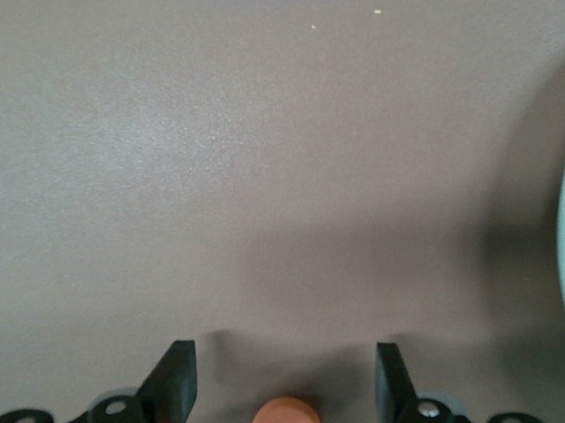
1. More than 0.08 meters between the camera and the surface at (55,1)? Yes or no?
yes
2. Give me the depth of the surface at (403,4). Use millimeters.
159 millimeters
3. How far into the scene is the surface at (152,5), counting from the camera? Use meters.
0.170 meters
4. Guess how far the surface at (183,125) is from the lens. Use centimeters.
17.0 centimeters
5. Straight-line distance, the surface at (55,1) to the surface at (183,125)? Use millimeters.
68 millimeters
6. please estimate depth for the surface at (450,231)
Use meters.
0.160 meters
